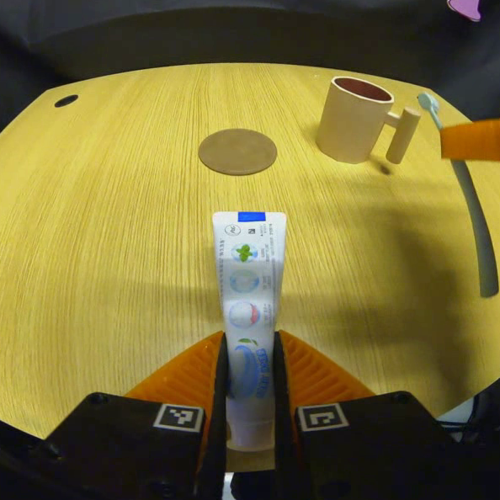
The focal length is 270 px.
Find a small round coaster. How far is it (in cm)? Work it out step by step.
Pixel: (236, 151)
Edges: (199, 151), (276, 151)
Size in the image = 276 - 199 = 77 px
Real size ≈ 8.9 cm
Depth = focal length * real size / size in the image = 270 * 8.9 / 77 = 31.2 cm
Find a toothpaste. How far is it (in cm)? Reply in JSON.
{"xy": [251, 231], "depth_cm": 11.9}
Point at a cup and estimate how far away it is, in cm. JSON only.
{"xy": [355, 115], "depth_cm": 24.9}
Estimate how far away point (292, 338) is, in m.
0.136
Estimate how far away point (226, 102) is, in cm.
37.6
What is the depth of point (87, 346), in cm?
15.9
